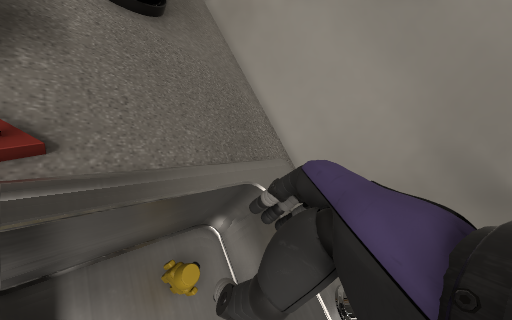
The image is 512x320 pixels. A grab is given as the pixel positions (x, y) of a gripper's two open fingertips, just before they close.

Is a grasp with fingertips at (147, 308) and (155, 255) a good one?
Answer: No

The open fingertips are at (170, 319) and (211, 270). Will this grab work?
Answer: No

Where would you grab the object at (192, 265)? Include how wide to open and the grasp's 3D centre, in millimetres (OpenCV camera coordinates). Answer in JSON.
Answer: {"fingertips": [[160, 285], [201, 267]], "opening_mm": 61, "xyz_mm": [-111, 174, 281]}

